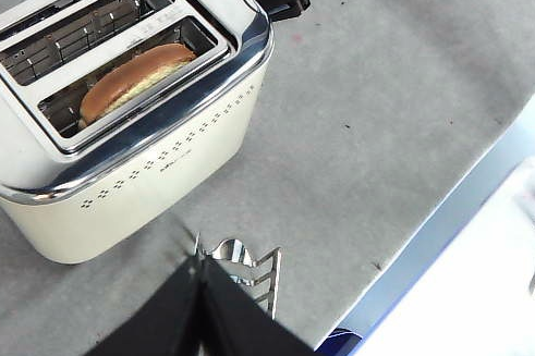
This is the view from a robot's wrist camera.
From where the picture was taken, the toaster is about 34.2 centimeters away.
Measured end to end, the bread is approximately 9.4 centimeters.
Measured point to point, the bread at (132, 77) and the toaster at (7, 87) are 8.6 centimeters apart.
